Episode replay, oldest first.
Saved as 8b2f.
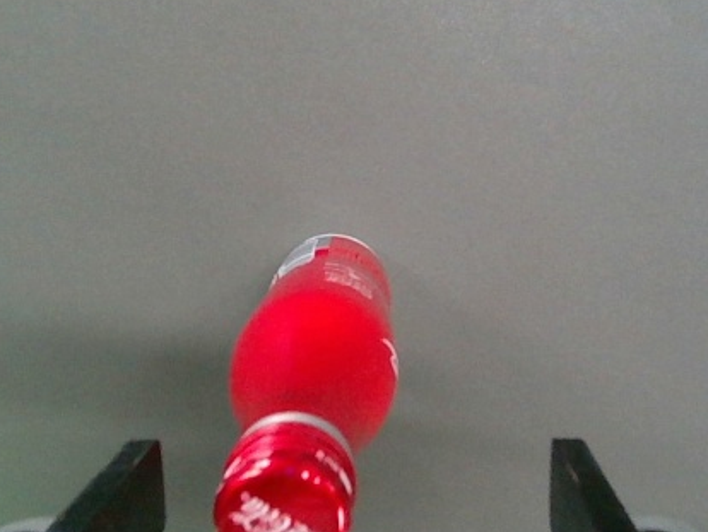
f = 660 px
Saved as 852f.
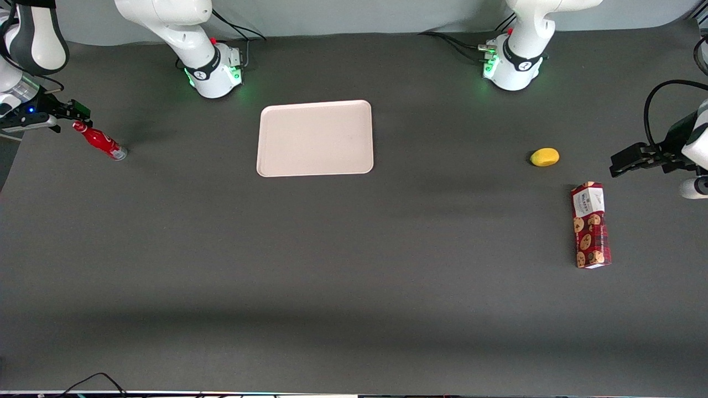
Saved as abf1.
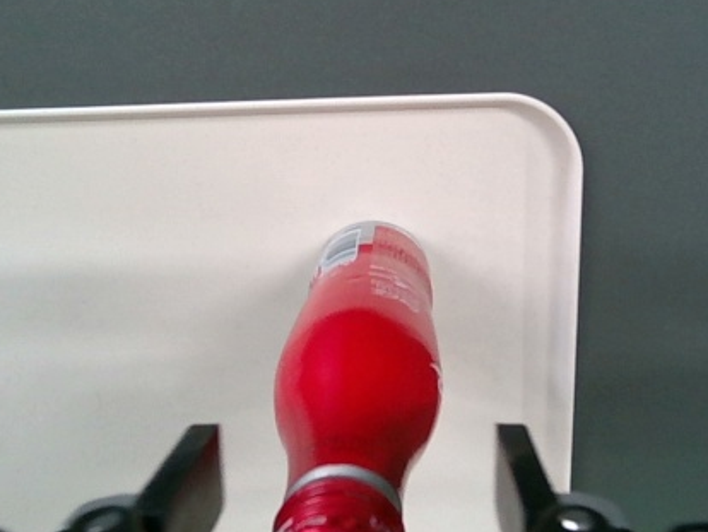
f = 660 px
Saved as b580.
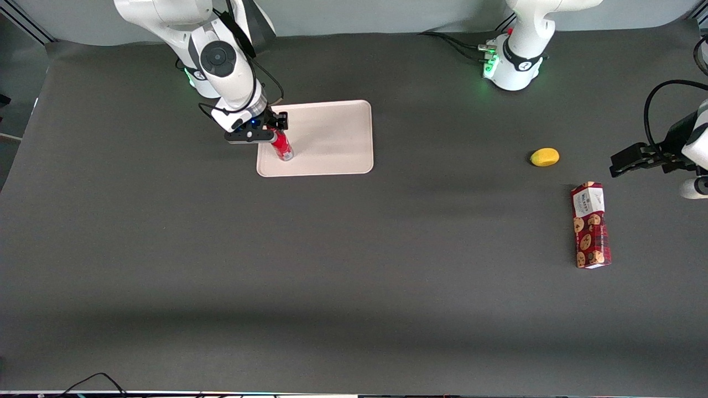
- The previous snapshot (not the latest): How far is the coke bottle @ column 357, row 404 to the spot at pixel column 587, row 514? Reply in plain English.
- Best guess: 6.5 centimeters.
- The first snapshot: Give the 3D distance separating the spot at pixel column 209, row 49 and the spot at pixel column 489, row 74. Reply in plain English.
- About 12.8 centimeters apart.
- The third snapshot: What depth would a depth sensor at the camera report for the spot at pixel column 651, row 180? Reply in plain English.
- It's roughly 28.7 centimeters from the lens.
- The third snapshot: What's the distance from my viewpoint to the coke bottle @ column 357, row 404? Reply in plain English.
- Around 15.7 centimeters.
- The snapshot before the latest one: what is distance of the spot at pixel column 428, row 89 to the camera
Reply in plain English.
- Around 28.0 centimeters.
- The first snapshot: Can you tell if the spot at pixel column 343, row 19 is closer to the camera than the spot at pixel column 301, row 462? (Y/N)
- N
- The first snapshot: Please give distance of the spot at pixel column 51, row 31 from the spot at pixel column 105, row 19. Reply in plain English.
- I get 2.4 centimeters.
